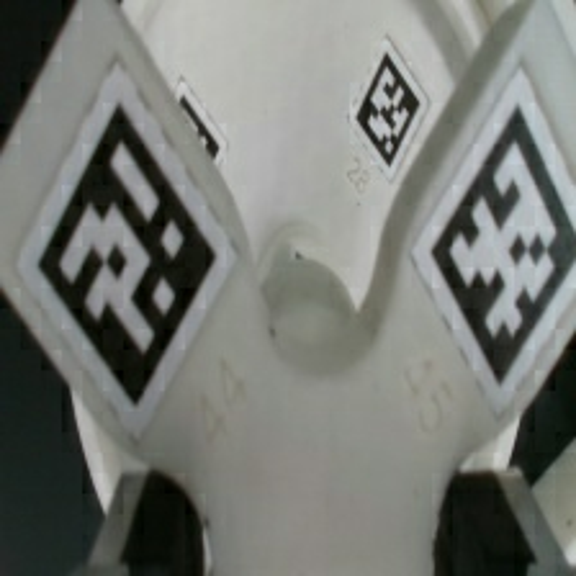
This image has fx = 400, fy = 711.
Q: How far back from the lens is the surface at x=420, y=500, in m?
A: 0.065
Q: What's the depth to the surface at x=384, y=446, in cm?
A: 6.3
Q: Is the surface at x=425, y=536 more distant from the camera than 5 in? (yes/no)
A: no
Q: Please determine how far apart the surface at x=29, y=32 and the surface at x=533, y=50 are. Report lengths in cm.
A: 19.6
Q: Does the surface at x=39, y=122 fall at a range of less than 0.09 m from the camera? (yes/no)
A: yes
